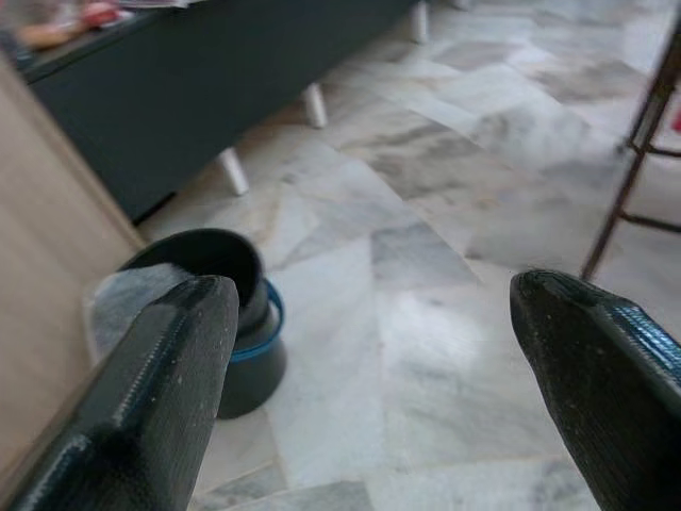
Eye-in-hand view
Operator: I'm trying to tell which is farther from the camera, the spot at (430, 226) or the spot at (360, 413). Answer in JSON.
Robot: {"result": "spot at (430, 226)"}
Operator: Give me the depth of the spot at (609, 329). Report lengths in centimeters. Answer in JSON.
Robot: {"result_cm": 7}
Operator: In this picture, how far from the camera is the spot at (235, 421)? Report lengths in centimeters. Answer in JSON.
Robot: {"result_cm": 83}
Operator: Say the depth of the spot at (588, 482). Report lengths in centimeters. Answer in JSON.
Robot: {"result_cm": 8}
